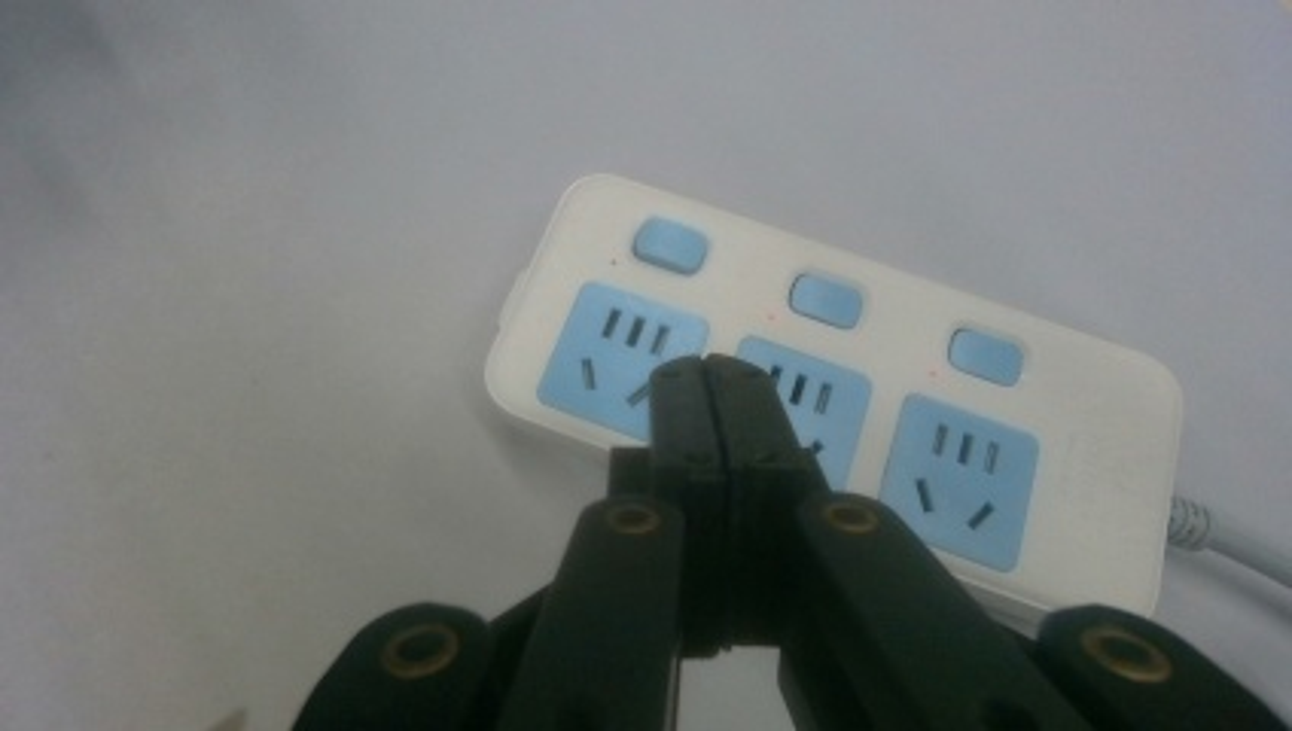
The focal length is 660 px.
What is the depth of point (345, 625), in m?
0.171
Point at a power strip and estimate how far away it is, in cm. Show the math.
Position in the image: (976, 415)
Opposite edges: (513, 292), (1165, 522)
Size in pixels = √((1165 − 513)² + (522 − 292)²) = 691 px
Real size ≈ 16.6 cm
Distance = focal length × real size / size in pixels = 660 × 16.6 / 691 = 15.9 cm
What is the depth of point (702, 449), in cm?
8.8
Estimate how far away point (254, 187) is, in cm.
20.6
